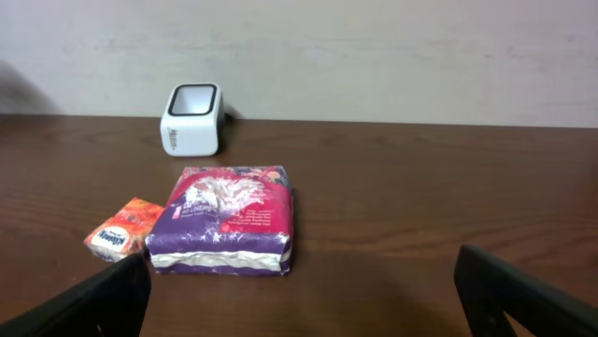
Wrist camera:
Estimate the distance between the camera and pixel 296,96. Roughly is fine.
Around 0.58 meters.

Checking: how far is pixel 575,19 from my camera right now? Roughly is fine.
Around 0.48 meters.

Camera-to-pixel 55,90 range? Roughly is fine.
Around 0.62 meters.

Please identify which of pixel 450,62 and pixel 564,209 is nearest the camera.
Pixel 564,209.

